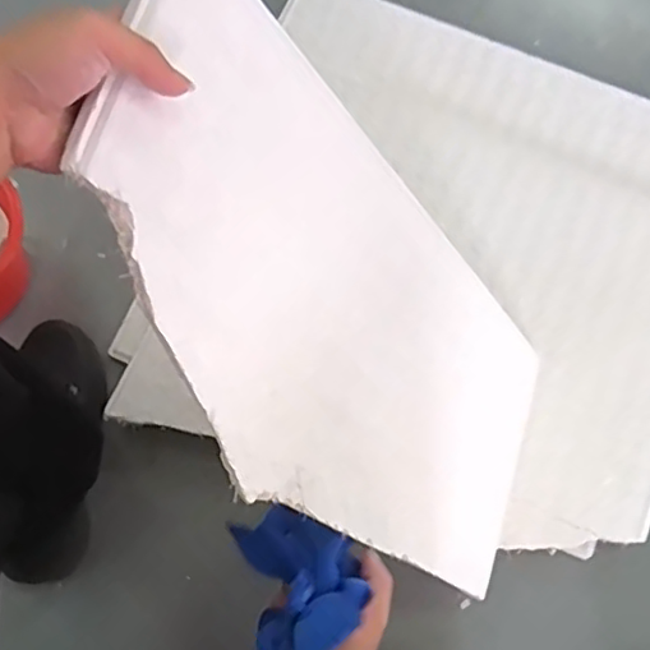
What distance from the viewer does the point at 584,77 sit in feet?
3.309

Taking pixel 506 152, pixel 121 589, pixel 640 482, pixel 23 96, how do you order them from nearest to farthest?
pixel 23 96 → pixel 121 589 → pixel 640 482 → pixel 506 152

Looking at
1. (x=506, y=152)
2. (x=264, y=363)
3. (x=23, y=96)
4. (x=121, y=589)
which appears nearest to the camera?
(x=23, y=96)

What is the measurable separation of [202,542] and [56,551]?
0.496 ft

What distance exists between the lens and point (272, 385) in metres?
0.477

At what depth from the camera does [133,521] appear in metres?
0.757

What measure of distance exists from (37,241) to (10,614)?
0.445m

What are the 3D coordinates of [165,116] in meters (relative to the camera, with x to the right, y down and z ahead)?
(-0.088, -0.114, 0.403)

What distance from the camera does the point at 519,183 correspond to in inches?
36.30

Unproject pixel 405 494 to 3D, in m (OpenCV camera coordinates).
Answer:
(0.068, 0.145, 0.609)

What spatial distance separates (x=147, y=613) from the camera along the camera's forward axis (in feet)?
2.363

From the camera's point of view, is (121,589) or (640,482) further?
(640,482)

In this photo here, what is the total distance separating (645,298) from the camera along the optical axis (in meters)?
0.870

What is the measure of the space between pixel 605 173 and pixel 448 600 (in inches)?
22.17

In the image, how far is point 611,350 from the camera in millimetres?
850

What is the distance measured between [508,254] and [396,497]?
39.5 cm

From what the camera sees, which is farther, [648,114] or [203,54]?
[648,114]

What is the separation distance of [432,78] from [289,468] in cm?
64.1

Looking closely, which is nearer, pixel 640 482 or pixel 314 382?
pixel 314 382

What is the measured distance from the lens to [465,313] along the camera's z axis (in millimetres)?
639

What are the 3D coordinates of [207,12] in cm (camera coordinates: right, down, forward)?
(-6.8, -17.6, 42.3)

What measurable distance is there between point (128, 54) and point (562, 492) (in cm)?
64.7

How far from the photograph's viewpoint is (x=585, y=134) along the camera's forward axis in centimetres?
97.2
